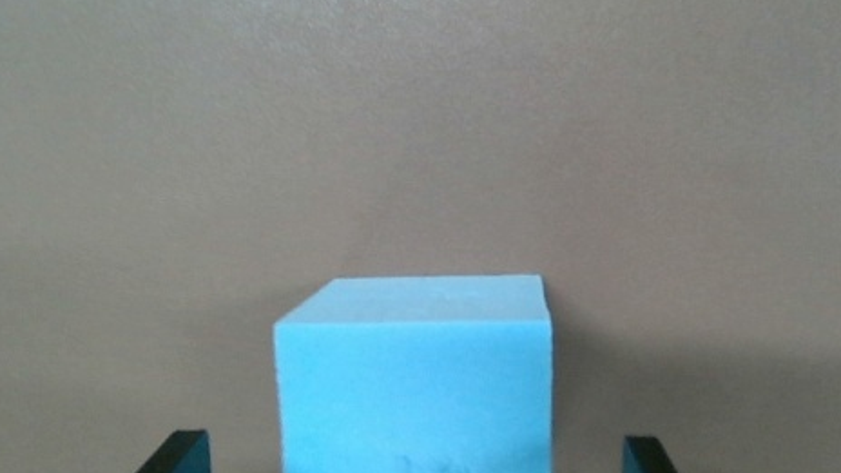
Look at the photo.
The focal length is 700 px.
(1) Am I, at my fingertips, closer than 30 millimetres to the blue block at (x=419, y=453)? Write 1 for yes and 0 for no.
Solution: 1
